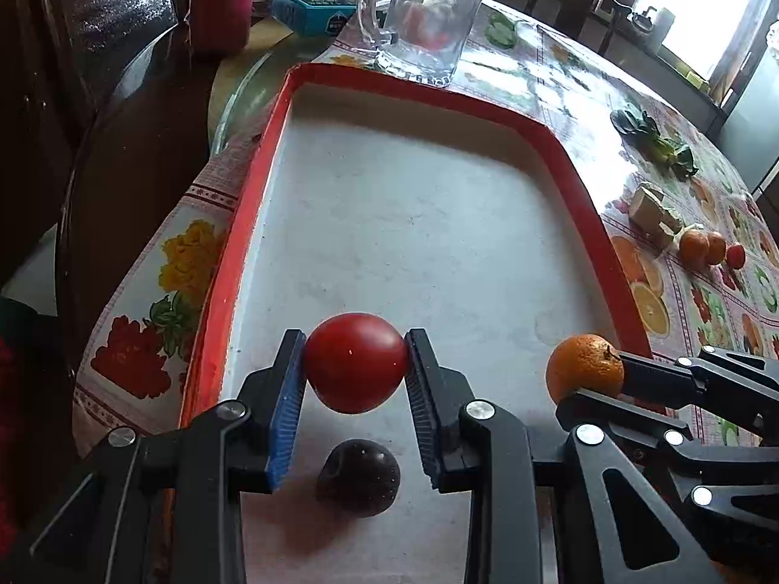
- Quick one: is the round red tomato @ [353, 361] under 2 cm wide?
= Nope.
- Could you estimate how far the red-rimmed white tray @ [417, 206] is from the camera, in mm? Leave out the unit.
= 211
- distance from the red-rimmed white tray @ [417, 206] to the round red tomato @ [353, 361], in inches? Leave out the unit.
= 5.0
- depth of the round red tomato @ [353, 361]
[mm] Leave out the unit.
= 102
